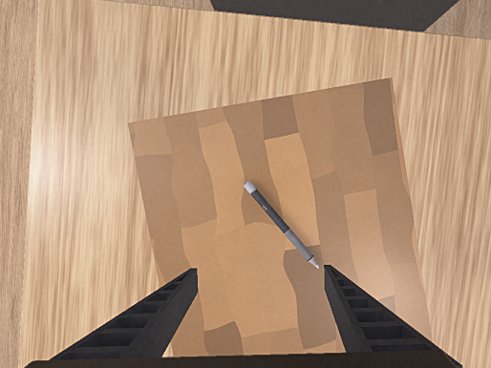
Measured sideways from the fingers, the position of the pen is 1.2cm to the right.
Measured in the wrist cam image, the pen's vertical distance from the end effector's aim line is 0.6cm up.
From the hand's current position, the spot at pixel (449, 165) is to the right.
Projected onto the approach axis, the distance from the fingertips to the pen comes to 9.8cm.
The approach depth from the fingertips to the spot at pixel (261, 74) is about 10.8cm.
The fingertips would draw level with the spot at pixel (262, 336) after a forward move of 10.4cm.
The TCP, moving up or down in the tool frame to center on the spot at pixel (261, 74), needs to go 14.1cm up.
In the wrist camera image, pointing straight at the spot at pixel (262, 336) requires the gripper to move down.
